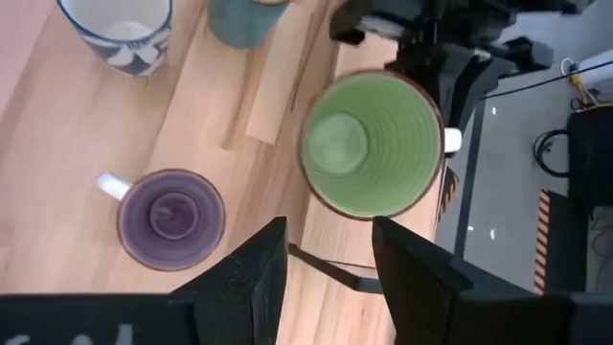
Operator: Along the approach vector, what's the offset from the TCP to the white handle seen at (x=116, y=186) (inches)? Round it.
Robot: 6 in forward.
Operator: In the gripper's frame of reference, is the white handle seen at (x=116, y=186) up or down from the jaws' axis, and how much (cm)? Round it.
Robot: Move the gripper 5 cm down.
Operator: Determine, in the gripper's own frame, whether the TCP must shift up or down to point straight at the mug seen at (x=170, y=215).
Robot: You'd move down.
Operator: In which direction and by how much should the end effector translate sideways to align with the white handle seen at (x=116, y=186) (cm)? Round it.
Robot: Roughly 17 cm to the left.
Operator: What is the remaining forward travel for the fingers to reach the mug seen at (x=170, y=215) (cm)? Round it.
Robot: 21 cm forward.
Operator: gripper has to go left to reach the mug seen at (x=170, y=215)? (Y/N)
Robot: Y
